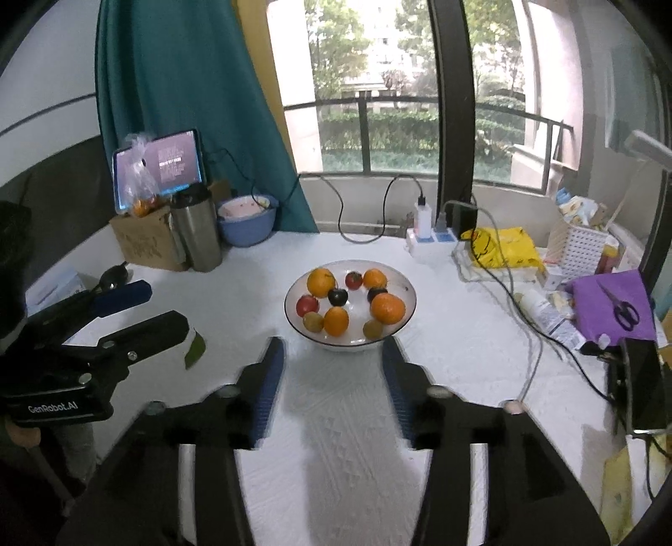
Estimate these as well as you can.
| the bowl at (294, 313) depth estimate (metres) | 0.339 |
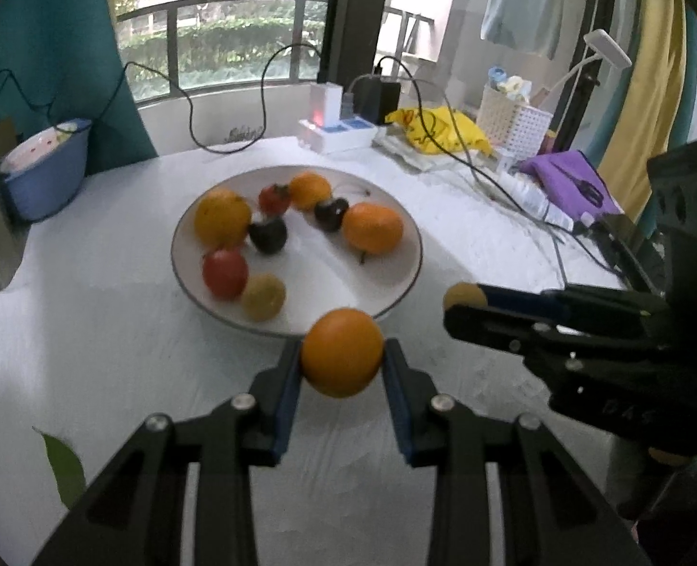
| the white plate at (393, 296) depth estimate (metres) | 0.172 |
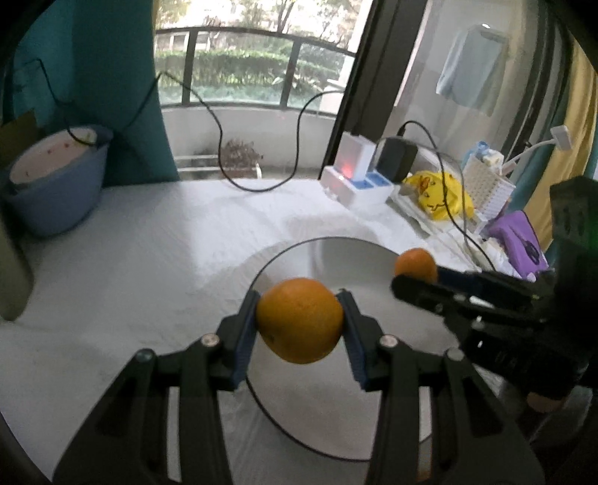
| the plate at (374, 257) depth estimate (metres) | 0.197 |
